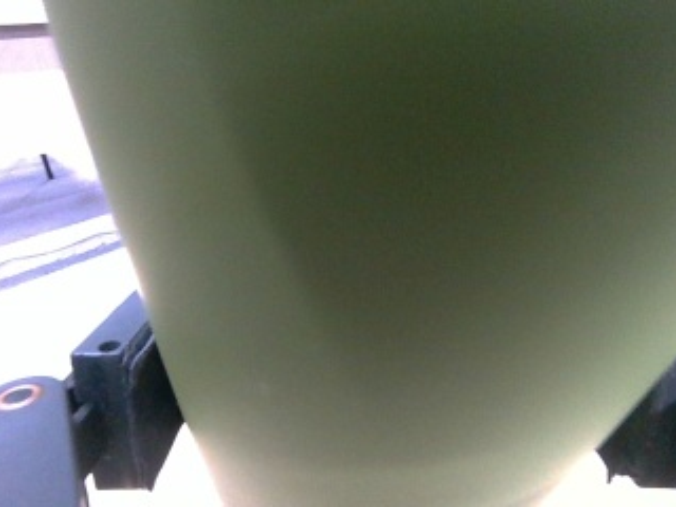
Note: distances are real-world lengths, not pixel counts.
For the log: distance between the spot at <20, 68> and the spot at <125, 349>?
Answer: 1593 mm
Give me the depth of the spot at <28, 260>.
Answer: 1504 mm
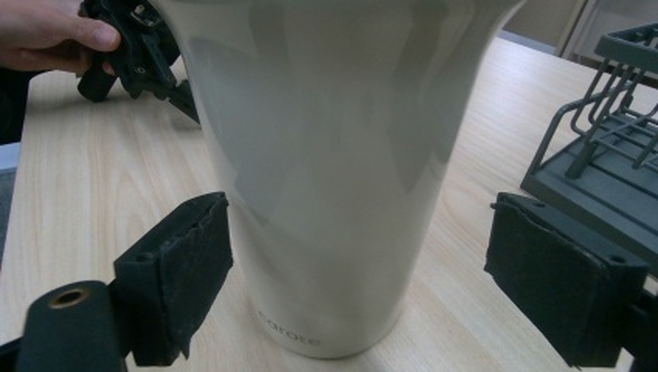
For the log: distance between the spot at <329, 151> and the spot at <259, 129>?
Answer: 17 mm
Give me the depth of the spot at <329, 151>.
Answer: 79 mm
